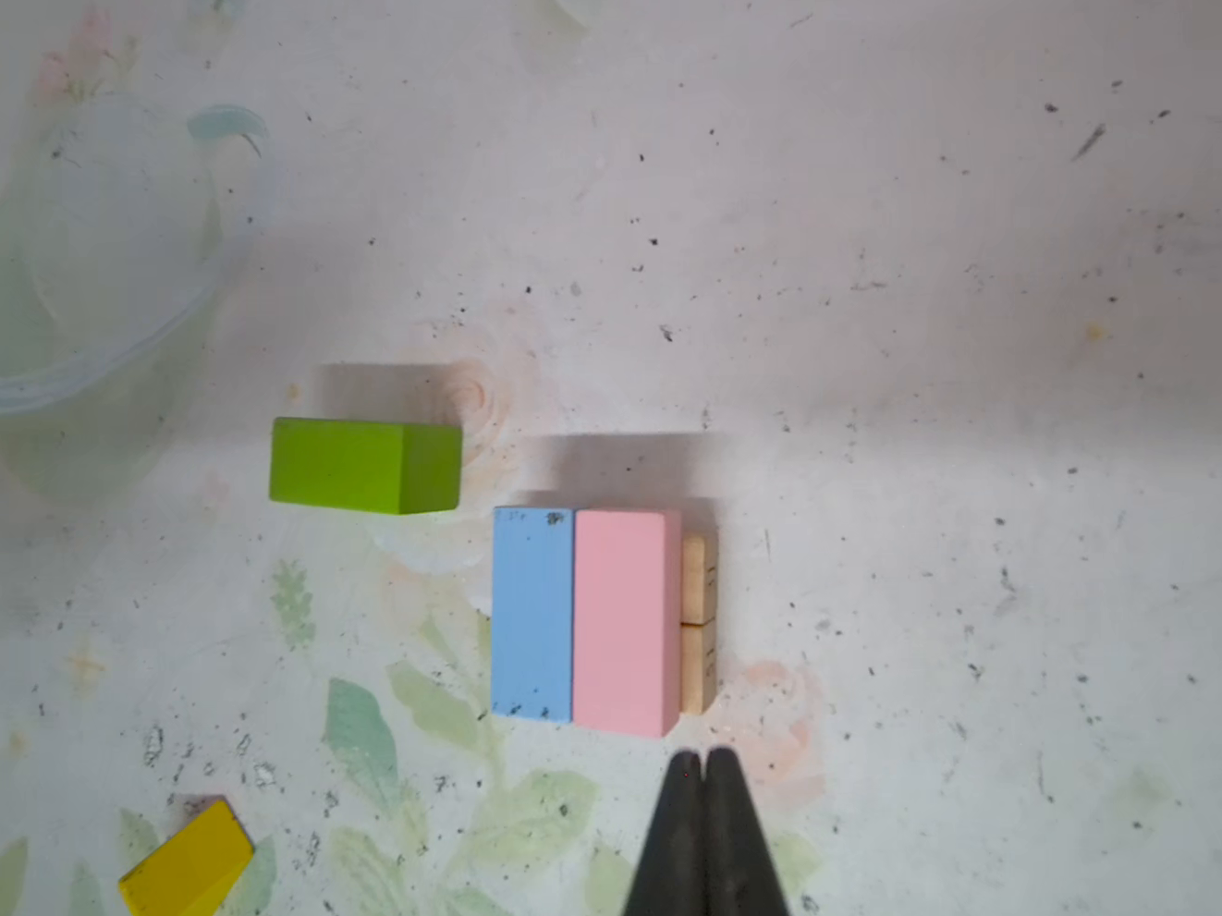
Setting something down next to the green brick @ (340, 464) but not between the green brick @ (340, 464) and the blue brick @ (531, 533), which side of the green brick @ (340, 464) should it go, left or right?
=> left
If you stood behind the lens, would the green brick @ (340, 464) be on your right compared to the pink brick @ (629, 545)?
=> no
